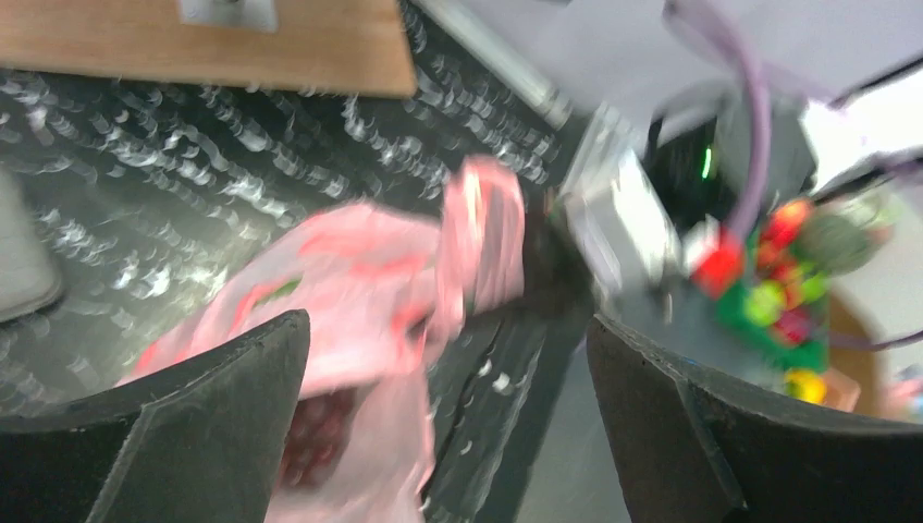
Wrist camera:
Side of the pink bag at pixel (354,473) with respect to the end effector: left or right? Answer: I'd say left.
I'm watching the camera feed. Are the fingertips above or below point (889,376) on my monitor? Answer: In the photo, the fingertips are above point (889,376).
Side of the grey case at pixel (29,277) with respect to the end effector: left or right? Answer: I'd say left.
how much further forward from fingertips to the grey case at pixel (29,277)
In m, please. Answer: I'd say 0.146 meters.
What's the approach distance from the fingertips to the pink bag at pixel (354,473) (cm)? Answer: 4.4 centimeters ahead.
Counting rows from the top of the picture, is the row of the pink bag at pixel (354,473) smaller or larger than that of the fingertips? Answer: The row number is larger for the pink bag at pixel (354,473).
